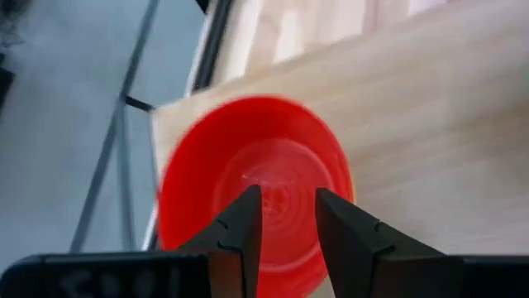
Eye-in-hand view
Distance from the claw tips to the plain red mini bowl at (261, 143) is estimated at 9 centimetres.
